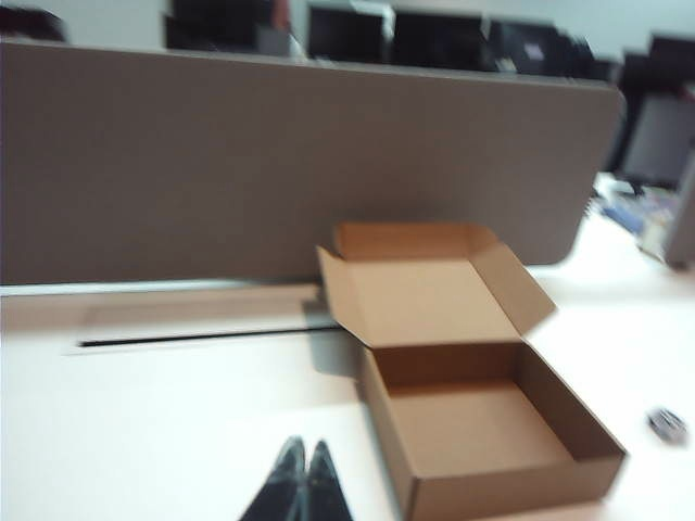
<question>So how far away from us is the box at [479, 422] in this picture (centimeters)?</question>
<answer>55.3 cm.</answer>
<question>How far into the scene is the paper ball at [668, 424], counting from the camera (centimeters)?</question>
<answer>55.3 cm.</answer>
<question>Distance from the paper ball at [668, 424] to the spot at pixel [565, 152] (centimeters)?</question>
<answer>43.2 cm.</answer>
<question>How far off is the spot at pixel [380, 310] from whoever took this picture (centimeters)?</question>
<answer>62.9 cm.</answer>
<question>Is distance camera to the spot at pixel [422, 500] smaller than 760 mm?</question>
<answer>Yes.</answer>
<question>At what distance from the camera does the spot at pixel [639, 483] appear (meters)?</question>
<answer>0.495 m.</answer>
